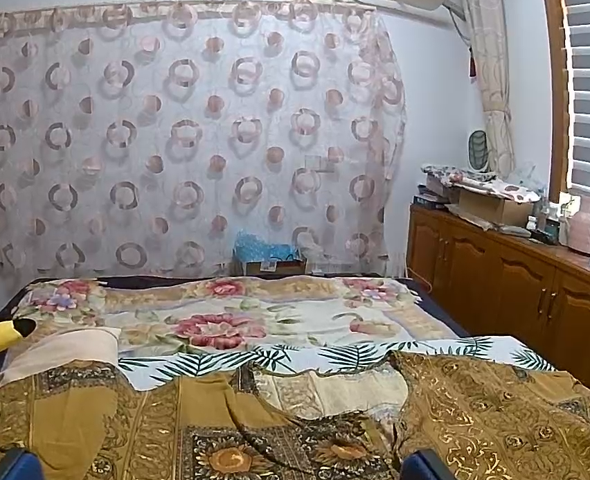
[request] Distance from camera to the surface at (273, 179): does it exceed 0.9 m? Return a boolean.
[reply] true
